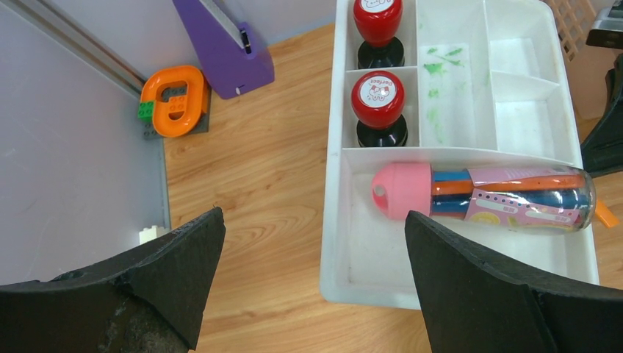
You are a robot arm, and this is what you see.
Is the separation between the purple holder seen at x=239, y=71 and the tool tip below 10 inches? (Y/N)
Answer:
N
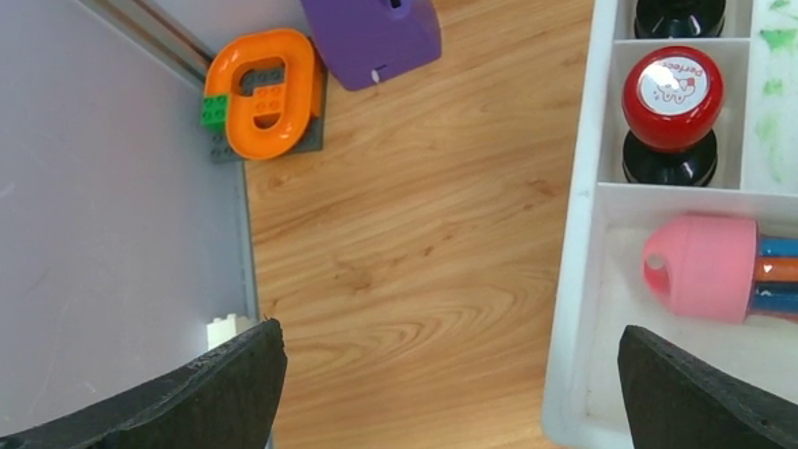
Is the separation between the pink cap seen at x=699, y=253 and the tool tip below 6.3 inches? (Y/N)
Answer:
Y
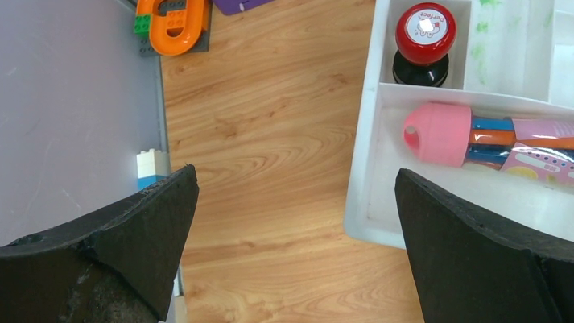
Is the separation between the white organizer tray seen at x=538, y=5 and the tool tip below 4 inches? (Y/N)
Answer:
N
